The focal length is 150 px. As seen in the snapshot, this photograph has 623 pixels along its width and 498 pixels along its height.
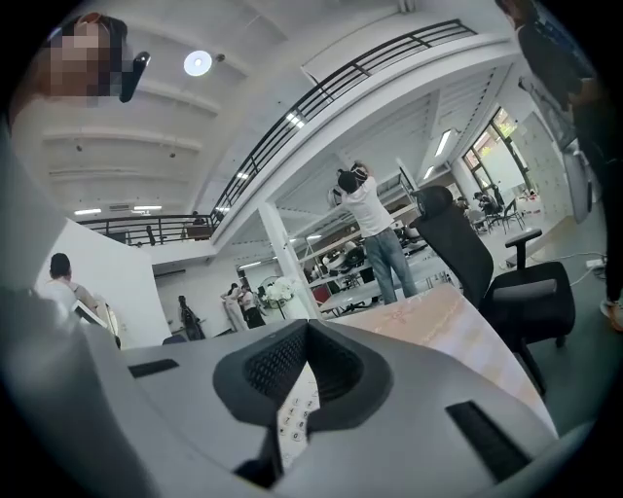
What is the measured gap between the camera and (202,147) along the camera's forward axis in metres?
4.016

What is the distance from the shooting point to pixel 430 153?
8.913 feet

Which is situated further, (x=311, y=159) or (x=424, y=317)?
(x=311, y=159)

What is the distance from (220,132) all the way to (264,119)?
59.65 inches

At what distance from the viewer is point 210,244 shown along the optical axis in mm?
3771

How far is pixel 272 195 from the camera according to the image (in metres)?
2.360

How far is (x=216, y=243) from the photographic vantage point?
3.733 m

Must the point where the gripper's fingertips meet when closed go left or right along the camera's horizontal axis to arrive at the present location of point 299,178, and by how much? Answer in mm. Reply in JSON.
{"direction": "left", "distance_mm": 162}

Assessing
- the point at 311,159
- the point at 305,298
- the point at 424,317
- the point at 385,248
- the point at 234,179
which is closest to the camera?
the point at 424,317

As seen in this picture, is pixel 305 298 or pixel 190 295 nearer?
pixel 305 298

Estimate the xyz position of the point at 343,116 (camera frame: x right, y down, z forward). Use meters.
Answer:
(0.426, -1.697, 1.488)

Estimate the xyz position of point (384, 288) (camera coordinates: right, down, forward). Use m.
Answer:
(0.775, 0.417, 1.394)

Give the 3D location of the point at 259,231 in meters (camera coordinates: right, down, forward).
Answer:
(-1.523, -0.517, 4.282)

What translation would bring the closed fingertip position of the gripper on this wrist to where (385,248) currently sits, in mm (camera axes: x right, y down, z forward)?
(740, -49, 1218)

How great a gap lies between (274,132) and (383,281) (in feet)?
10.860

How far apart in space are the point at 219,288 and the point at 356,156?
5.462 meters

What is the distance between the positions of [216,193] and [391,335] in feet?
26.840

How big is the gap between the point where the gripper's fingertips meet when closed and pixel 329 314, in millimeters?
3080

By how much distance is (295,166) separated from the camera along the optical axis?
199.8 centimetres

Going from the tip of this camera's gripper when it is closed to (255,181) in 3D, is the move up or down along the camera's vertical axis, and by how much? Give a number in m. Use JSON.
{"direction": "up", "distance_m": 1.234}

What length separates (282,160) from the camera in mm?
2043

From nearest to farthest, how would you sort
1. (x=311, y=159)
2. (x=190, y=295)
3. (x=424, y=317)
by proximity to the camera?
(x=424, y=317) < (x=311, y=159) < (x=190, y=295)

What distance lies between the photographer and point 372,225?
54.13 inches

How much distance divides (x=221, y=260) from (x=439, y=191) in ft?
19.438

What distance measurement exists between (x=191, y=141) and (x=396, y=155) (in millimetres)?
6335

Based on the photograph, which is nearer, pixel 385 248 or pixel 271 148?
pixel 385 248

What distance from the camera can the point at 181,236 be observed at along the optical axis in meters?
3.591
